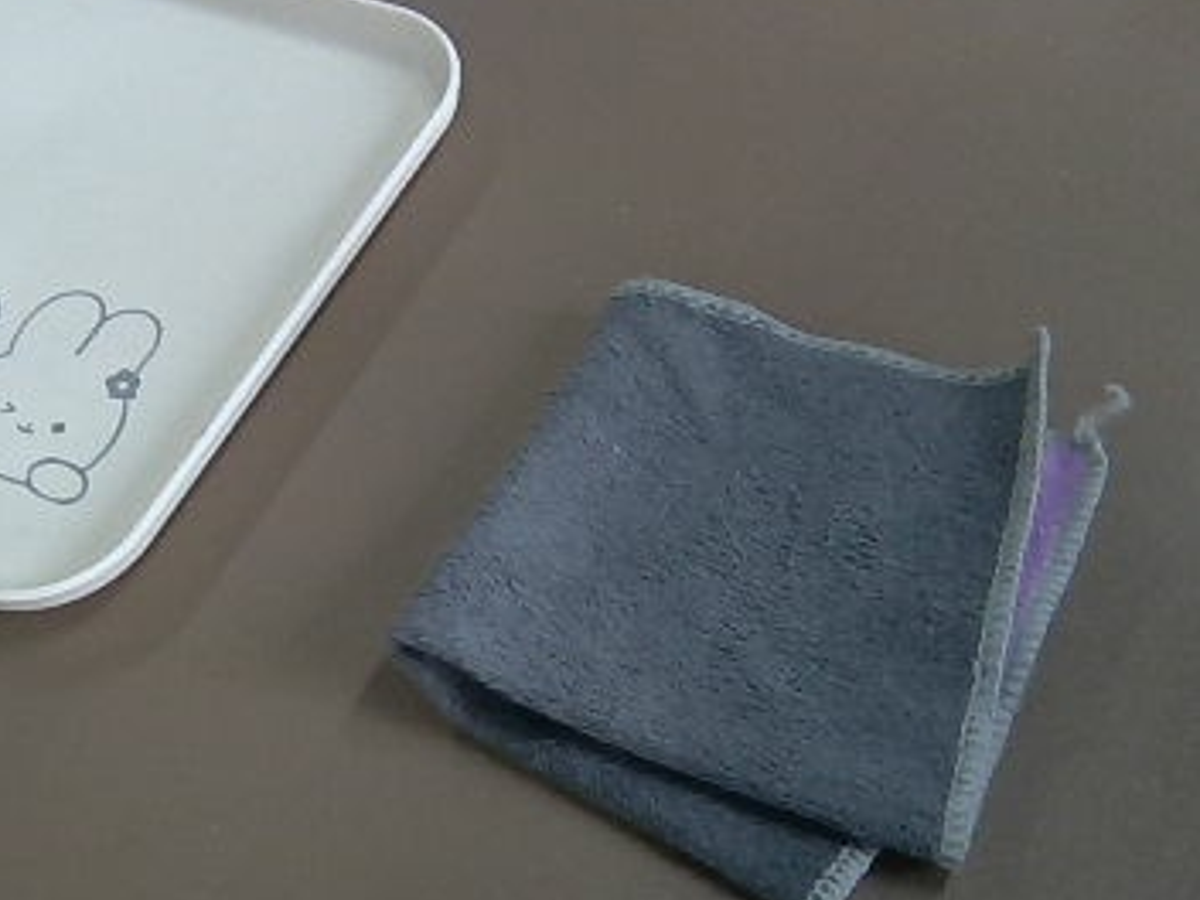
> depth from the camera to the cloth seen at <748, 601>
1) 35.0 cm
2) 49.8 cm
1) 35.0 cm
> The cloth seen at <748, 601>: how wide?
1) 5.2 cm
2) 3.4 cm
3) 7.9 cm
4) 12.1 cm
4) 12.1 cm
